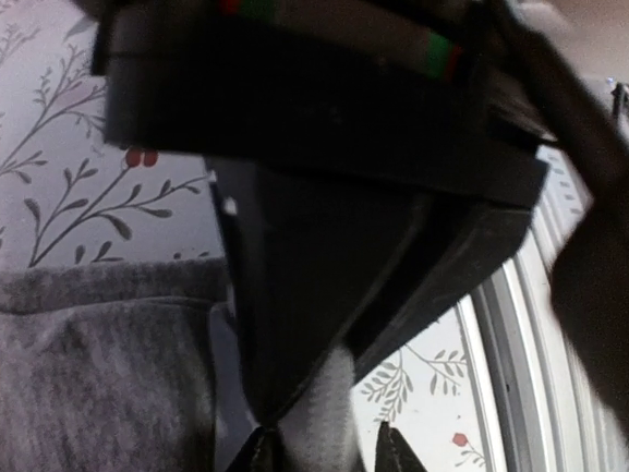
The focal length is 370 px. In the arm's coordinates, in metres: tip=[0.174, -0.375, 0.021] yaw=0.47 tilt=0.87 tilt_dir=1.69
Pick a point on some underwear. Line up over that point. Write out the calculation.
Underwear: at (89, 403)
Spot straight below the gripper: (326, 443)
Error right in the picture ~ -0.063 m
Error up in the picture ~ 0.007 m
Picture right, in the arm's axes = (cos(yaw), sin(yaw)) = (cos(0.47), sin(0.47)) = (0.892, 0.453)
Picture up, in the arm's axes = (-sin(yaw), cos(yaw)) = (-0.453, 0.892)
Move = error right * picture right + error up * picture up = -0.063 * (0.892, 0.453) + 0.007 * (-0.453, 0.892) = (-0.059, -0.022) m
Target = tip + move = (0.174, -0.375) + (-0.059, -0.022) = (0.115, -0.397) m
Distance to move = sqrt((-0.059)**2 + (-0.022)**2) = 0.063 m
Lined up already (within 0.02 m)? 0.063 >= 0.02, so no
